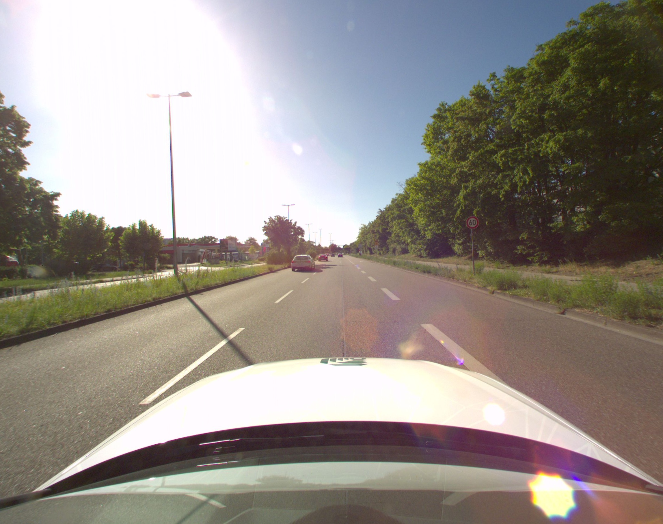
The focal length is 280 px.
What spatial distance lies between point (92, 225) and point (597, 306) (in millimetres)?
48141

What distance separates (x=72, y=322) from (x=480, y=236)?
21.0 meters

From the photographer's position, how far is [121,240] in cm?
4604

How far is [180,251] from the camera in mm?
73607

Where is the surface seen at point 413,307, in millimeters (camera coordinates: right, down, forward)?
(2270, 1224, 7710)

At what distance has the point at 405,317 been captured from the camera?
658cm

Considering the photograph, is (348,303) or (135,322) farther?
(348,303)

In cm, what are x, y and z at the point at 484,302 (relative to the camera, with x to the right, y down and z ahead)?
(448, 114, 808)

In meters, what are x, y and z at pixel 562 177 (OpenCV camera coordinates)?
(11.16, -4.02, 13.05)

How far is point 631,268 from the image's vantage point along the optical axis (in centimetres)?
991

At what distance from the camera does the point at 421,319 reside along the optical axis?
20.9 feet

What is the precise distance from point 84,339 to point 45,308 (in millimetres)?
1907

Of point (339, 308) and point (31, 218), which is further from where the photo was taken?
point (31, 218)

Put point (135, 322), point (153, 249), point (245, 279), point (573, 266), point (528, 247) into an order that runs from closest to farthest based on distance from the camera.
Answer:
point (135, 322)
point (573, 266)
point (528, 247)
point (245, 279)
point (153, 249)

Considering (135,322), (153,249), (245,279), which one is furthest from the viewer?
(153,249)

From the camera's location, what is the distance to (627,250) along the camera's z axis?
11400mm

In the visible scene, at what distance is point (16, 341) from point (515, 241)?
68.1ft

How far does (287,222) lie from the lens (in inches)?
1550

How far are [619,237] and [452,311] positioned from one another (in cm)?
948

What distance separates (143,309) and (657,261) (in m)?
17.1

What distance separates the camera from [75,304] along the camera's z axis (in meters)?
7.27

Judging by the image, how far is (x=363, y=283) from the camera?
14.1m

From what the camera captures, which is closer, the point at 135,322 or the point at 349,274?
the point at 135,322
